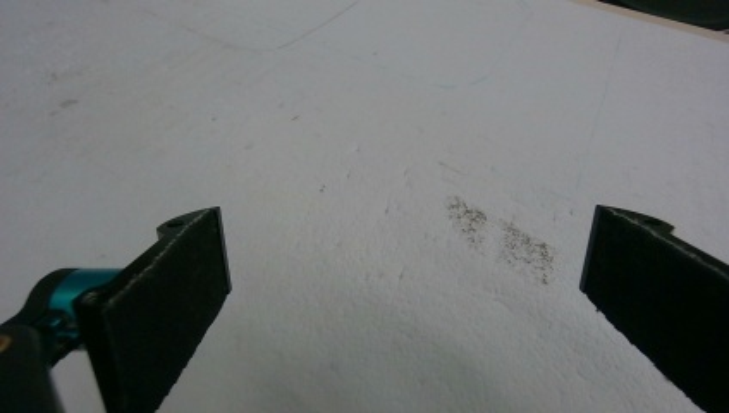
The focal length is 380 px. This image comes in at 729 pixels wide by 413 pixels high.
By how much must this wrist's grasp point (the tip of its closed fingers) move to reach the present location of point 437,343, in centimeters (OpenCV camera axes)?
(1.7, 4.2, 1.9)

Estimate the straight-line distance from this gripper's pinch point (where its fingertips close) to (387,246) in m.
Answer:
0.046

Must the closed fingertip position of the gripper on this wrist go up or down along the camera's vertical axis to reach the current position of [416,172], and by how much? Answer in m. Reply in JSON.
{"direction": "up", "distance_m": 0.023}

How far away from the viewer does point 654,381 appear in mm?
127

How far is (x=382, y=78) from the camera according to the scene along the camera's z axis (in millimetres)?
239

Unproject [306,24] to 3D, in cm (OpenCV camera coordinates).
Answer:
(-4.3, -13.6, 28.0)

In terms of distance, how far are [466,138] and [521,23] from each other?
16.4 cm

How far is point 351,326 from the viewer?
134 millimetres

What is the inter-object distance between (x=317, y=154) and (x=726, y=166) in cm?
22.2

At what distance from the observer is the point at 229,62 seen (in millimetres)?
241

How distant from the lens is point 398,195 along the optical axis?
0.577 feet

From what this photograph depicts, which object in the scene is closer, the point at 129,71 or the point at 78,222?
the point at 78,222

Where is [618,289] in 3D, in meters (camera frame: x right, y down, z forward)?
(0.056, 0.019, 0.082)

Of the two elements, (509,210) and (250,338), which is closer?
(250,338)

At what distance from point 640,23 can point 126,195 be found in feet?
1.312

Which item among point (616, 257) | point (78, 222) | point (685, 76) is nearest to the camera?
point (616, 257)

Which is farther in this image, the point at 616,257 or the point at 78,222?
the point at 78,222

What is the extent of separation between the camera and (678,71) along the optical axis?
10.46 inches

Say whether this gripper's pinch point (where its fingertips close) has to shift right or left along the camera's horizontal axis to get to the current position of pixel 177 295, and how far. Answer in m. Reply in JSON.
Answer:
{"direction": "left", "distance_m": 0.046}

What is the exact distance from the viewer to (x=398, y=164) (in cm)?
18.9

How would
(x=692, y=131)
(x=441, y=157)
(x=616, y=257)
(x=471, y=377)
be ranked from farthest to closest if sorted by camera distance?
(x=692, y=131) > (x=441, y=157) > (x=471, y=377) > (x=616, y=257)

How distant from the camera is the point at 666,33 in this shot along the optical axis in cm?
30.3

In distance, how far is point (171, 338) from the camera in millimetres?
72

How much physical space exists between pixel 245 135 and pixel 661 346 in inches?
7.31

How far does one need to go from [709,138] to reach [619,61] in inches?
3.40

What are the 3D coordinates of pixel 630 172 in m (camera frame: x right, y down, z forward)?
(0.140, -0.017, 0.195)

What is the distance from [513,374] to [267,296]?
9.1 centimetres
